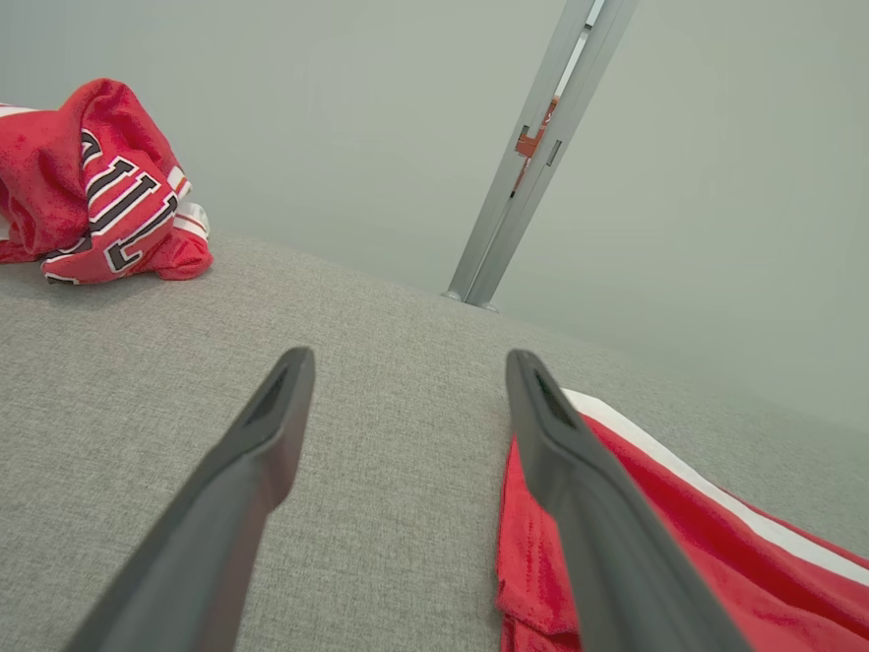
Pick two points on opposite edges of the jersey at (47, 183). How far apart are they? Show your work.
True span ≈ 9.2 cm
Opposite edges: (33, 109), (66, 281)
Span in the image = √((66 − 33)² + (281 − 109)²) = 175 px
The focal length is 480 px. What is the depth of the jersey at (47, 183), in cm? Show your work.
Distance = focal length × true span ÷ span in the image = 480 × 9.2 ÷ 175 = 25.2 cm
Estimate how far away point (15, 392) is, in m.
0.215
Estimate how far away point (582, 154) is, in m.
0.655
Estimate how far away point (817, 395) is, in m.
0.835
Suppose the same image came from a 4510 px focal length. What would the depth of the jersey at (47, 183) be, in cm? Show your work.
Distance = focal length × true span ÷ span in the image = 4510 × 9.2 ÷ 175 = 237.1 cm
